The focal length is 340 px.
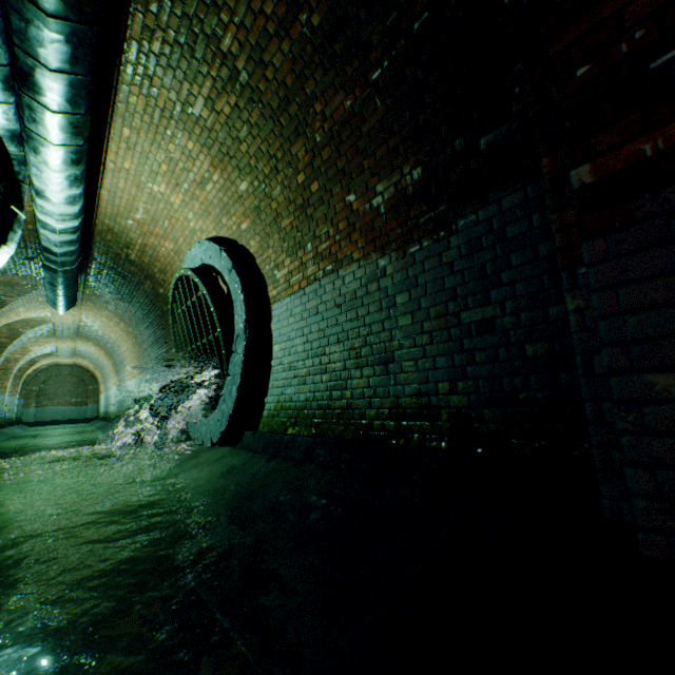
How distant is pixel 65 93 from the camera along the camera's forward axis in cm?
302

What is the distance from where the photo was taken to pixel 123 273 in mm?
8797

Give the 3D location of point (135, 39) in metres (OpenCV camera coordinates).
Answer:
(-2.08, -3.07, 3.47)

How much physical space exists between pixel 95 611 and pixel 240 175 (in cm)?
442

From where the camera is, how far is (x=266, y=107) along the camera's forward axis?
3.58 meters

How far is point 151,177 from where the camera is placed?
17.4 ft

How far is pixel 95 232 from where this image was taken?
7.21 meters

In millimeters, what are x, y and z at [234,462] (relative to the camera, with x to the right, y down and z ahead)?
(-1287, 1564, 4223)

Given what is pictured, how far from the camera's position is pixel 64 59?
273cm

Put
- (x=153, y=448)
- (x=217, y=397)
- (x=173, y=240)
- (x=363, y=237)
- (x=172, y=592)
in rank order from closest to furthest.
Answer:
(x=172, y=592) → (x=363, y=237) → (x=217, y=397) → (x=173, y=240) → (x=153, y=448)

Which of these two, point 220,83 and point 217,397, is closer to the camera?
point 220,83

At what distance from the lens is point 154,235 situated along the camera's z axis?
21.9 ft

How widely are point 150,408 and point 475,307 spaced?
11.1m

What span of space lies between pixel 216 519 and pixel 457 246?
2.87m

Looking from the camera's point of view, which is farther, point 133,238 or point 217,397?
point 133,238

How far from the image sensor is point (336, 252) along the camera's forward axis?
11.2 ft

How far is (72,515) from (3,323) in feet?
38.2

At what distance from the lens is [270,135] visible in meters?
3.76

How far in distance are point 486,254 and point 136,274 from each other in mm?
8817

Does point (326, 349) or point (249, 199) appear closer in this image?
point (326, 349)

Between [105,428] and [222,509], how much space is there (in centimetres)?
1614

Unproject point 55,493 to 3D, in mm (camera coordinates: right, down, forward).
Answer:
(-3945, 2175, 4719)

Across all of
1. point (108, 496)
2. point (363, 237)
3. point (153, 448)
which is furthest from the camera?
point (153, 448)
